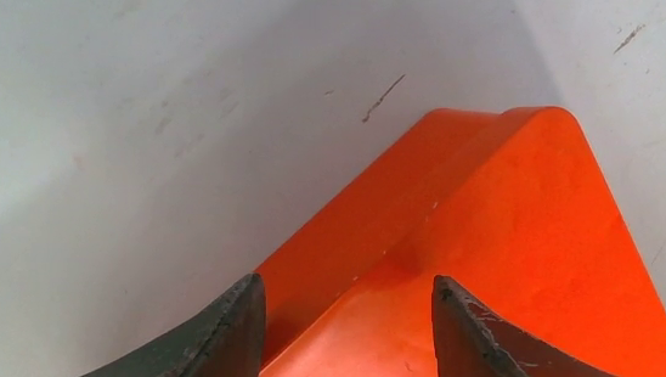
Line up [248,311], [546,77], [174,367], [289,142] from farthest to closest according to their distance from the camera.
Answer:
[546,77]
[289,142]
[248,311]
[174,367]

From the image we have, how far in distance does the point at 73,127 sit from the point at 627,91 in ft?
0.822

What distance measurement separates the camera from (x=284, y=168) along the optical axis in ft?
0.640

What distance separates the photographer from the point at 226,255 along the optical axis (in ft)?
0.630

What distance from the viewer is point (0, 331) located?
16.7cm

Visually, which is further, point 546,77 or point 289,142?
point 546,77

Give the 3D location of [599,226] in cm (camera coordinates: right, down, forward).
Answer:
(9.2, 1.3, 17.6)

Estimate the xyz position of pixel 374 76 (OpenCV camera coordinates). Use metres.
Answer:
(0.016, -0.043, 0.203)

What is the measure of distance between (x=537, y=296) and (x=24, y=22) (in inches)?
7.04

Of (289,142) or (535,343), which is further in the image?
(289,142)

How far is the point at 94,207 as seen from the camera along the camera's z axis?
171mm

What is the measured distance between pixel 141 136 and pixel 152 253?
0.040 meters

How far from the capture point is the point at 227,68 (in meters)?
0.181

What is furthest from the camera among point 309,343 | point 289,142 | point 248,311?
point 289,142

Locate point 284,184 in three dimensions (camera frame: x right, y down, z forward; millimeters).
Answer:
(-18, -1, 196)

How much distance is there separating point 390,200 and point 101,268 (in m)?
0.099

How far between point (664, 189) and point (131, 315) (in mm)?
283

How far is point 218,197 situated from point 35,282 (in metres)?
0.064

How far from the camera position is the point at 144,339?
0.185m

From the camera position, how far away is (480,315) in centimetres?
10.6

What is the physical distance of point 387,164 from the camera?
0.200 m

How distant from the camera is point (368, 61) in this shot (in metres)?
0.201
